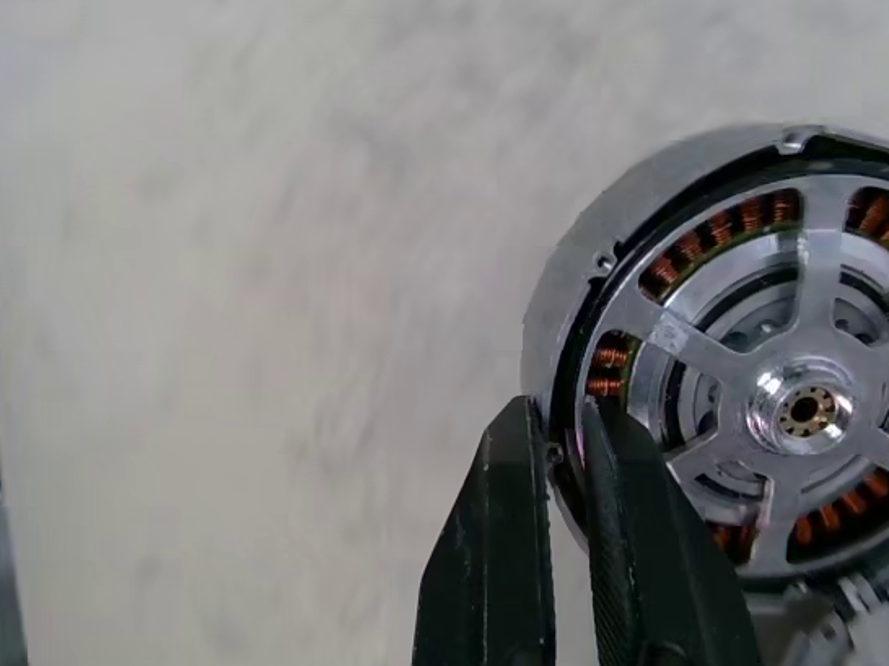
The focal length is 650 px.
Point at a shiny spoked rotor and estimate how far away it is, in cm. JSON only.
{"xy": [801, 319], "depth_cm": 9.6}
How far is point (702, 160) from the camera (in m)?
0.097
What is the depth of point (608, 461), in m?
0.081
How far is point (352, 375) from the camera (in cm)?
17.2
